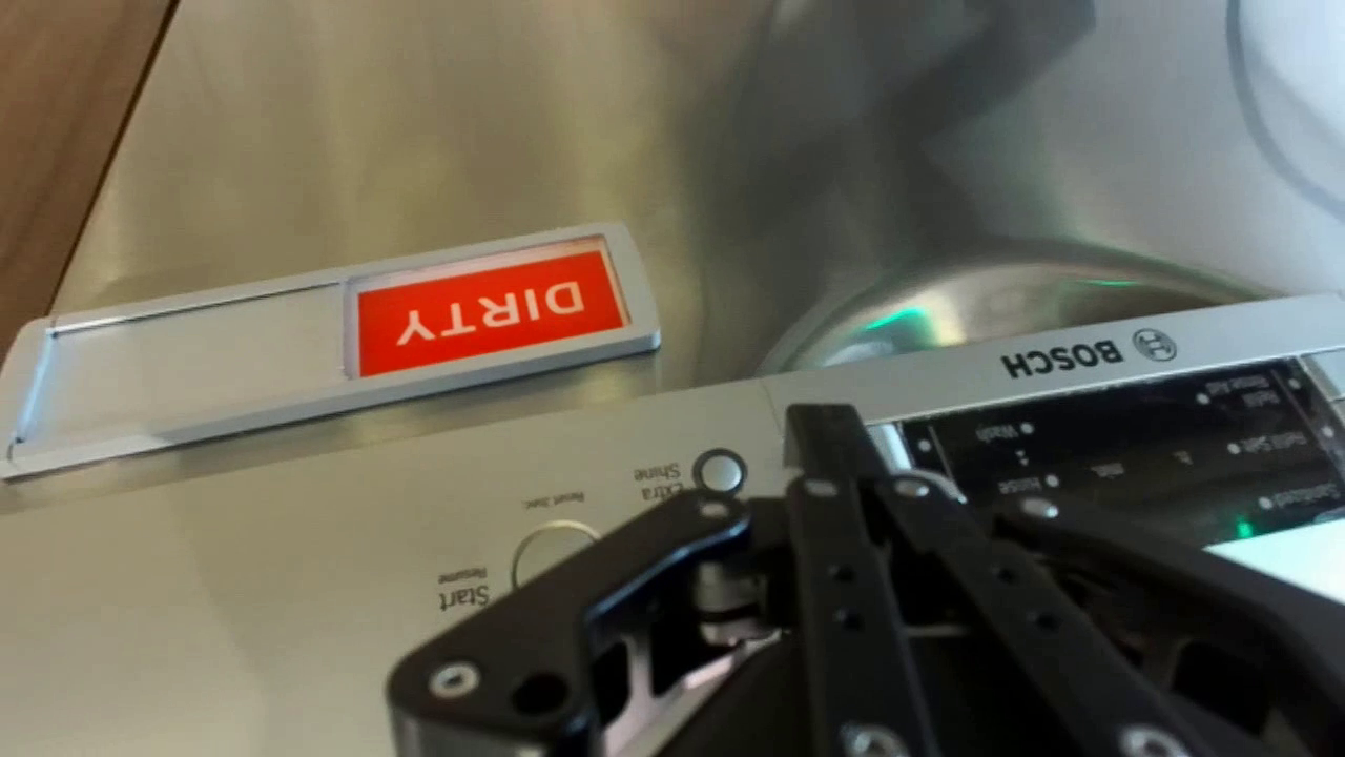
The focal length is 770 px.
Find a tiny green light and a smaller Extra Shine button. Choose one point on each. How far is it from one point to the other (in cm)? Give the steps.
Tiny green light: pixel (1244, 530), depth ≈ 18.8 cm
Smaller Extra Shine button: pixel (722, 469), depth ≈ 18.9 cm
Gap across the image ≈ 12.8 cm
Depth gap = 18.9 − 18.8 = 0.1 cm
Distance = √(gap across the image² + depth gap²) = √(12.8² + 0.1²) = 12.8 cm
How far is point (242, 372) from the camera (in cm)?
21.1
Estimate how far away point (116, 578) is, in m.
0.18
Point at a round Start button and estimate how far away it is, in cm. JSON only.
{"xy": [549, 544], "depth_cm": 17.9}
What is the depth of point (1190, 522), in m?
0.19
